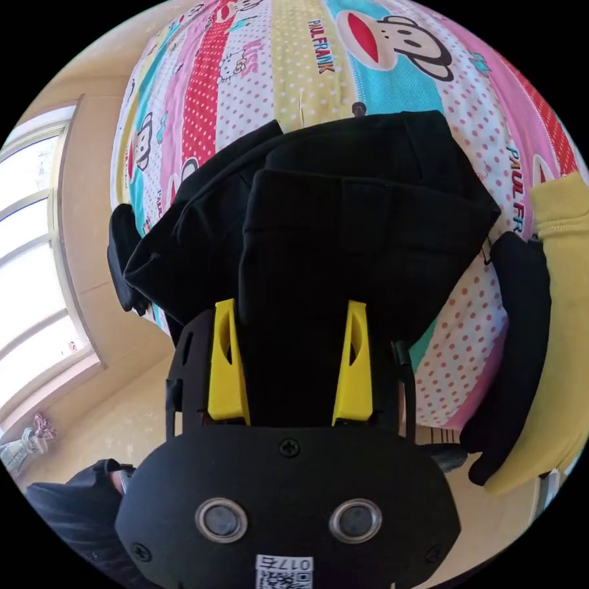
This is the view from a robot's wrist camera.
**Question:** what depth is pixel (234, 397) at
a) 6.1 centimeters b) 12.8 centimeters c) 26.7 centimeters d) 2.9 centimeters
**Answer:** a)

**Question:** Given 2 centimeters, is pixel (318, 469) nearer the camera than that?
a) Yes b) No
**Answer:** b)

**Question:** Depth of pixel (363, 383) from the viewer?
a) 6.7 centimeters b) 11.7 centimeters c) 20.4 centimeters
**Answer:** a)

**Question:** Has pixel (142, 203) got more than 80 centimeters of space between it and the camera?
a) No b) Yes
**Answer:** a)

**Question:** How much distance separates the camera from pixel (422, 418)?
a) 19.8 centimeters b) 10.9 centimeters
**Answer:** a)

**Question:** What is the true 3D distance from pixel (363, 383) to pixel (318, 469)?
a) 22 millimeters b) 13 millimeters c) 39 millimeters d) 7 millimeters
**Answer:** c)

